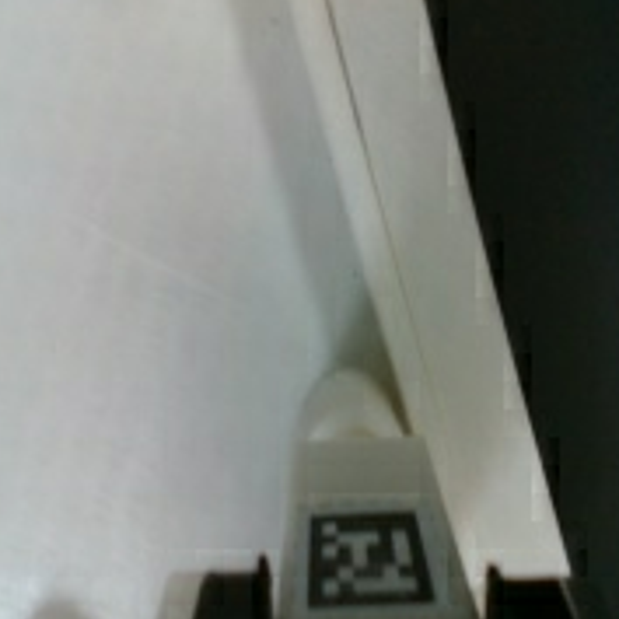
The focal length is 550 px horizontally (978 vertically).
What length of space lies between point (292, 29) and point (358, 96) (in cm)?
3.1

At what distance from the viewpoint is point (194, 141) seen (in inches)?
6.16

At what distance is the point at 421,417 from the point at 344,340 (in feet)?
0.101

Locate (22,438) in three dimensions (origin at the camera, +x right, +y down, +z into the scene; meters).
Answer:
(-0.082, 0.021, 0.163)

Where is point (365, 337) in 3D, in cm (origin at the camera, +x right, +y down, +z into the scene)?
(1.6, 0.5, 16.1)

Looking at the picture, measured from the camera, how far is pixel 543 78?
15.7 cm

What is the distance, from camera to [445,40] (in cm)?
15.6

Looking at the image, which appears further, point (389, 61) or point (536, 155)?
point (536, 155)

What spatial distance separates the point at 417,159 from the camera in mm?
133

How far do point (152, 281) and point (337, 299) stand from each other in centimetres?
5.3

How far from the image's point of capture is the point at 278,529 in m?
0.165

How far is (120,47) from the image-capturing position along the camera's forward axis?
0.507 ft

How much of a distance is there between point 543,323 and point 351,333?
0.058 meters

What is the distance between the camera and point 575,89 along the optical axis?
0.158m

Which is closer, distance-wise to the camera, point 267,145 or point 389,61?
point 389,61

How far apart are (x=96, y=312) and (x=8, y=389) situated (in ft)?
0.091

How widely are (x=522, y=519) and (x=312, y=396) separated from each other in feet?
0.196

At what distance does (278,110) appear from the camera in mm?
156

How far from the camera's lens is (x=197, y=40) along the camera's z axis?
0.506 feet

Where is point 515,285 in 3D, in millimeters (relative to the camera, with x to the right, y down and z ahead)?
(62, -4, 162)

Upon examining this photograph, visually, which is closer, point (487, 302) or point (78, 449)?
point (487, 302)
